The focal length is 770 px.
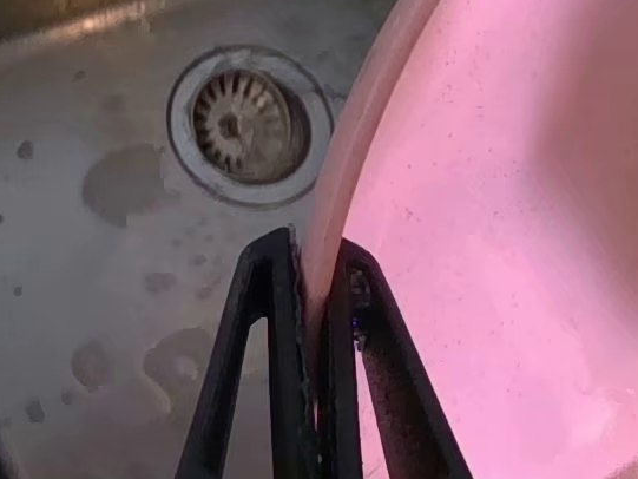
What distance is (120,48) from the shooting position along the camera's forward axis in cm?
50.7

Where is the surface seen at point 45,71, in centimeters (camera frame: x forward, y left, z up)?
(48.4, 17.7, 10.9)

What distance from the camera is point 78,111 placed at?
0.48 meters

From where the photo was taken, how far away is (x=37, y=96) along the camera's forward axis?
1.565 ft

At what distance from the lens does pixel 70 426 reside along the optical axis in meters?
0.43

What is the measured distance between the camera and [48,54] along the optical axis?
48.7cm

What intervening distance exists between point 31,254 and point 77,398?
9.2 centimetres

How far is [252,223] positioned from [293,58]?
0.418 feet

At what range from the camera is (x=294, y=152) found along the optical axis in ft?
1.73

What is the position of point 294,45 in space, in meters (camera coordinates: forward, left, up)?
(0.553, 0.019, 0.136)

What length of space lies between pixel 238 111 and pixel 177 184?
0.227 feet

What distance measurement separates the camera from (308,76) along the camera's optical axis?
1.804 feet

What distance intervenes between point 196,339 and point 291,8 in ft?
0.82

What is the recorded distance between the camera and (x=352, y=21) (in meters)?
0.57

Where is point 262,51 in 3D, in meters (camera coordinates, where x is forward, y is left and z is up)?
(0.543, 0.041, 0.131)

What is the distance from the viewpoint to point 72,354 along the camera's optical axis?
0.44m
